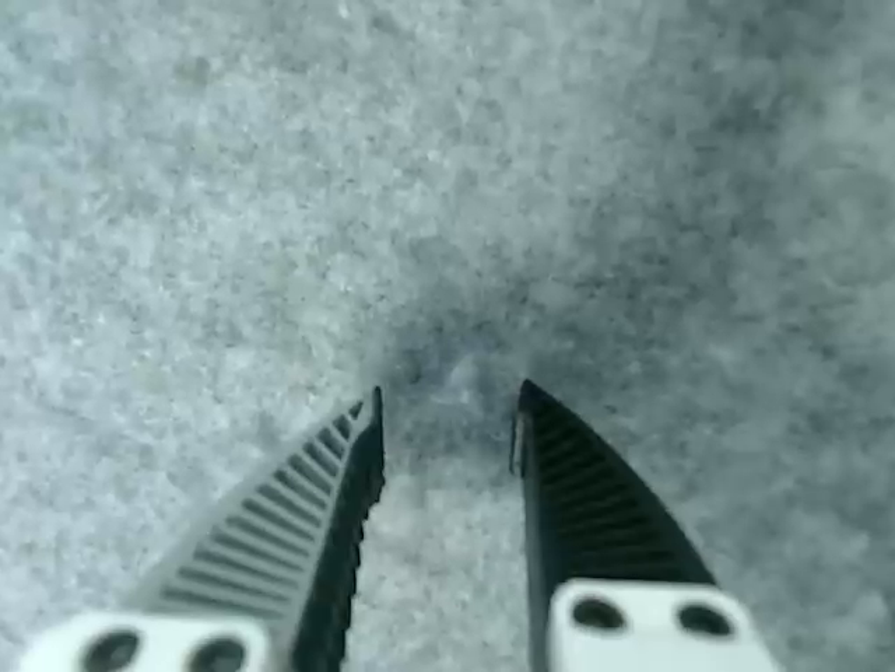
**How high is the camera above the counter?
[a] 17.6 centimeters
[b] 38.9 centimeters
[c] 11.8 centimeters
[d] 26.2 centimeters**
[c] 11.8 centimeters

